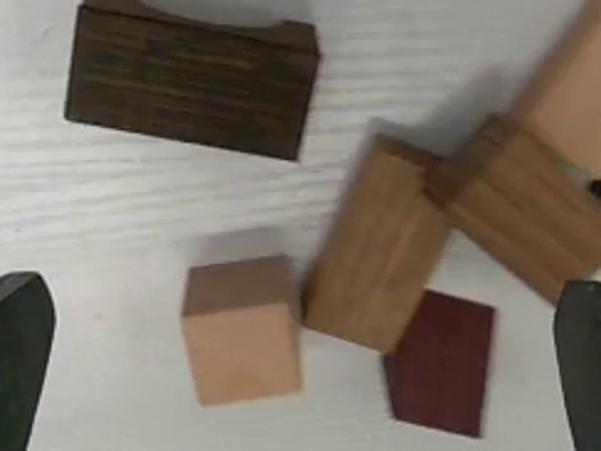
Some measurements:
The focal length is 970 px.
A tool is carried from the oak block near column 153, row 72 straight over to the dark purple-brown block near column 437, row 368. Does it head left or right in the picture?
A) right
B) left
A)

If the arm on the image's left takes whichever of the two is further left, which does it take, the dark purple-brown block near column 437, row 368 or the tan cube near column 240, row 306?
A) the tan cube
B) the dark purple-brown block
A)

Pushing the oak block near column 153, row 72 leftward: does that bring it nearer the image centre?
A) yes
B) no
B)

